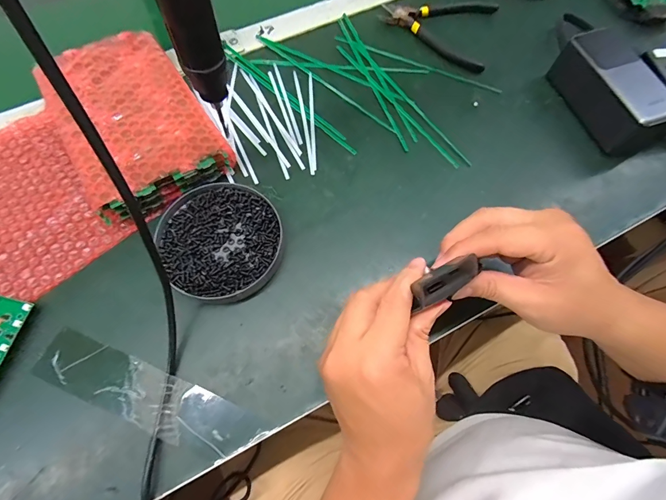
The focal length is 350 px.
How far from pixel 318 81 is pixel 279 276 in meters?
0.24

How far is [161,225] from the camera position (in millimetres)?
335

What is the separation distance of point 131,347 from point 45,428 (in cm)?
8.4

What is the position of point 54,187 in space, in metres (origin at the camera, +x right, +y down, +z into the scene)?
(-0.279, -0.062, 0.356)

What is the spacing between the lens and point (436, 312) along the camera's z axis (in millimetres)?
242

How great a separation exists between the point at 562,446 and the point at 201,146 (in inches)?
16.79

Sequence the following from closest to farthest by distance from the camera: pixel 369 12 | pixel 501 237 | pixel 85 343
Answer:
pixel 501 237 → pixel 85 343 → pixel 369 12

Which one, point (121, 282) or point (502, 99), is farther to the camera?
point (502, 99)

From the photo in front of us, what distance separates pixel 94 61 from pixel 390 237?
14.18 inches

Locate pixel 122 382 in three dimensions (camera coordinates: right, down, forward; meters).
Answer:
(-0.176, 0.111, 0.291)

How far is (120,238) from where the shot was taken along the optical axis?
33.8cm

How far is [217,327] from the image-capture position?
31.0cm

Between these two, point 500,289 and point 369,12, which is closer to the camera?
point 500,289

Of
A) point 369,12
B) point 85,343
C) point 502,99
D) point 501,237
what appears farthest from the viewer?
point 369,12

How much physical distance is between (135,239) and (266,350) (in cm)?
16.7

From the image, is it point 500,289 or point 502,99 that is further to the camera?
point 502,99

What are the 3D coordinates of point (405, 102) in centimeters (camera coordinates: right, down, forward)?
(8.3, -16.9, 40.7)

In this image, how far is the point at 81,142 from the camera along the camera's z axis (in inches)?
13.18

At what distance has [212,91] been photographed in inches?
11.03

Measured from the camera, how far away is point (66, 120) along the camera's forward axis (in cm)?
34.8

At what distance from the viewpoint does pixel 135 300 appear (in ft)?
1.04

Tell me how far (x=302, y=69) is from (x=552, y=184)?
1.014 feet

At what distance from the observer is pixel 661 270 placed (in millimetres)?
697
